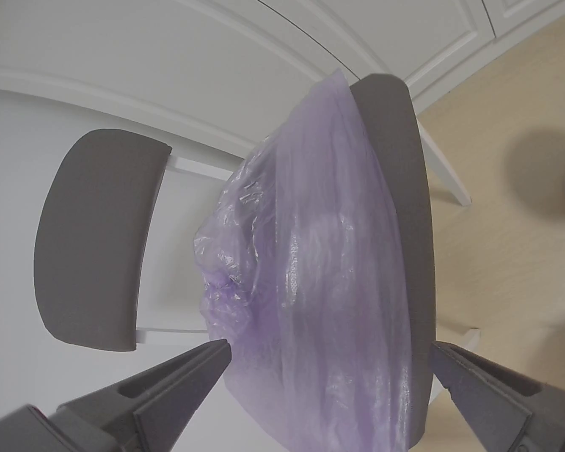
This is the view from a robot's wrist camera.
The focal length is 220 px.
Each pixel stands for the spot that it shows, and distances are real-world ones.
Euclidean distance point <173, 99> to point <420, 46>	24.5 inches
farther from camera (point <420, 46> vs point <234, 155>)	point <234, 155>
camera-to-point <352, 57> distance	17.1 inches
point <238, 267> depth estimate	11.5 inches
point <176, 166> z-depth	17.0 inches
